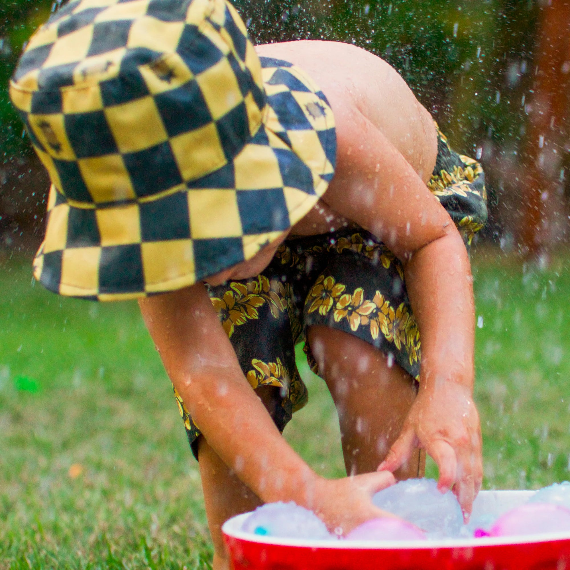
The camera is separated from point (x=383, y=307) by 133.5 centimetres.
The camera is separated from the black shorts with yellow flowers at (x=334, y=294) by 134.1 centimetres.
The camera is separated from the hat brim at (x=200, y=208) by 100.4 centimetres.
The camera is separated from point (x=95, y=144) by 98.1 centimetres.
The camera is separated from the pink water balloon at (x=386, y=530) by 100.2 centimetres.
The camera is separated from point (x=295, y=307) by 142.7 centimetres.
